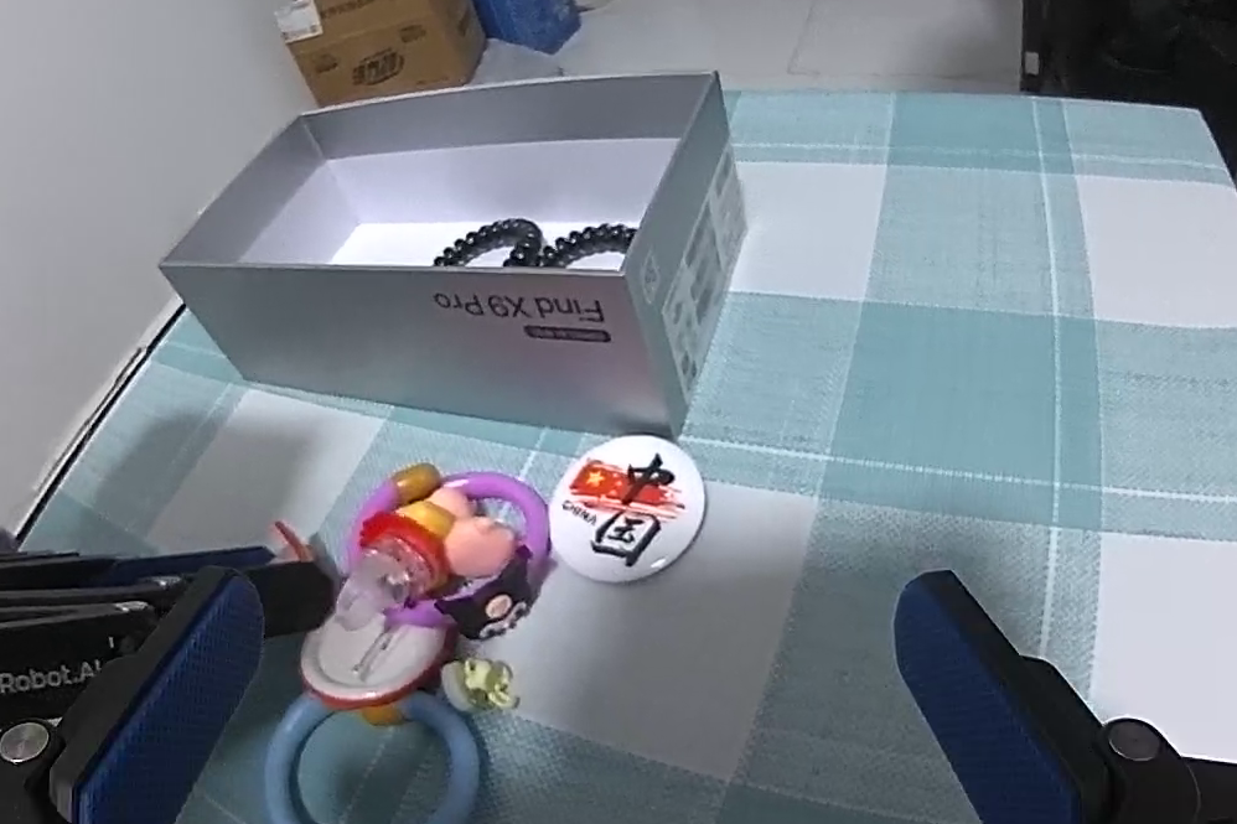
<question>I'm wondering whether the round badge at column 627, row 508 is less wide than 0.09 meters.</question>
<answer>yes</answer>
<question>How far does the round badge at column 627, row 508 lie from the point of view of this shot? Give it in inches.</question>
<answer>~7.6 inches</answer>
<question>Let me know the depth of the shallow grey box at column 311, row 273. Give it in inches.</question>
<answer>~8.2 inches</answer>
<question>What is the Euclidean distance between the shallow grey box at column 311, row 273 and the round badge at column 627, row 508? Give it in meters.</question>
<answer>~0.110 meters</answer>
